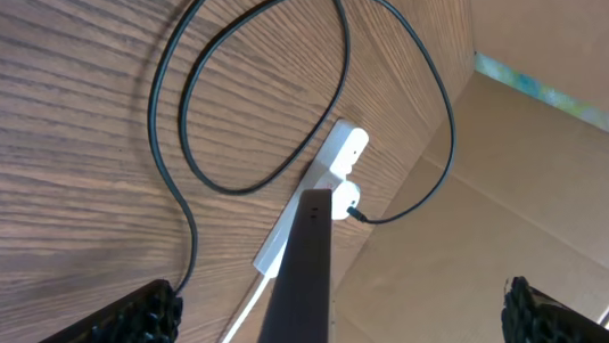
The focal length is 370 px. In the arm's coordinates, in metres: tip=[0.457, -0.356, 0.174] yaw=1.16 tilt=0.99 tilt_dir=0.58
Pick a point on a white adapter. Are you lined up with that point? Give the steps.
White adapter: at (343, 146)
Spot straight below the gripper: (24, 44)
Error right in the image ≈ 0.186 m
Error up in the image ≈ -0.217 m
Image right, in the arm's axes = (cos(yaw), sin(yaw)) = (cos(1.16), sin(1.16)) = (0.399, 0.917)
Image up, in the arm's axes = (-sin(yaw), cos(yaw)) = (-0.917, 0.399)
Move = error right * image right + error up * image up = 0.186 * (0.399, 0.917) + (-0.217) * (-0.917, 0.399) = (0.273, 0.084) m
New position = tip + move = (0.457, -0.356) + (0.273, 0.084) = (0.730, -0.272) m
Distance to move = sqrt(0.273^2 + 0.084^2) = 0.286 m
Lined up (within 0.02 m)? 0.286 >= 0.02, so no
